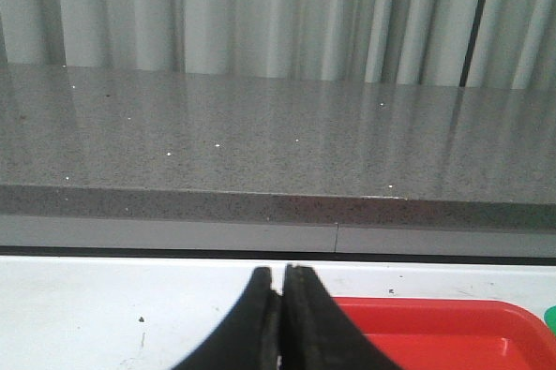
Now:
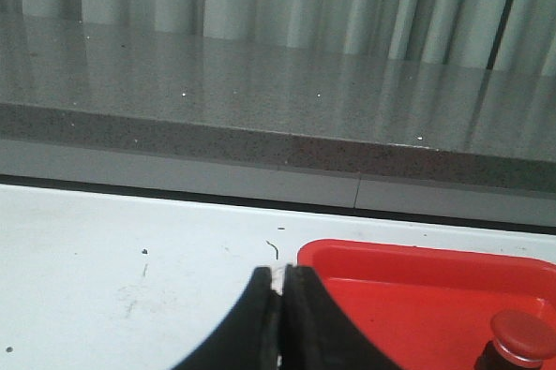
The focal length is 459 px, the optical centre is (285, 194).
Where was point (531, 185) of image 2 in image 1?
[495, 224]
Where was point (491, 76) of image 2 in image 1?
[464, 95]
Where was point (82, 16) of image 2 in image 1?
[65, 58]
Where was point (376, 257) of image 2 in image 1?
[353, 311]
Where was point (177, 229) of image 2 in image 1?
[170, 292]
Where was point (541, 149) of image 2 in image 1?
[503, 188]
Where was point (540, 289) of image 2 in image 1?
[504, 330]
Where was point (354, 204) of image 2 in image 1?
[334, 249]
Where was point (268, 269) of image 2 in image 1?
on the gripper
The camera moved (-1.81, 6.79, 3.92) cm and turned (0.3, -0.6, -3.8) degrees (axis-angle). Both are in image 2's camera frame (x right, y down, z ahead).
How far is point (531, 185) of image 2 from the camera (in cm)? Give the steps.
Match in image 1: (495, 224)
Lens distortion: small
Without the rotation = (495, 224) rotated by (-0.3, 0.6, 3.8) degrees = (498, 241)
Disparity in y = 241 − 185 = 56 px
Pixels from centre = 241 − 194 = 47 px
Depth = (focal length × move down − pixels from centre × move ahead) / disparity = (459 × 6.79 − 47 × 3.92) / 56 = (3116.61 − 184.24) / 56 = 2932.37 / 56 = 52.4 cm
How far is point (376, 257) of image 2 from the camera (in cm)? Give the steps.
Match in image 1: (353, 311)
Lens distortion: small
Without the rotation = (353, 311) rotated by (-0.3, 0.6, 3.8) degrees = (350, 318)
Disparity in y = 318 − 257 = 61 px
Pixels from centre = 318 − 194 = 124 px
Depth = (focal length × move down − pixels from centre × move ahead) / disparity = (459 × 6.79 − 124 × 3.92) / 61 = (3116.61 − 486.08) / 61 = 2630.53 / 61 = 43.1 cm
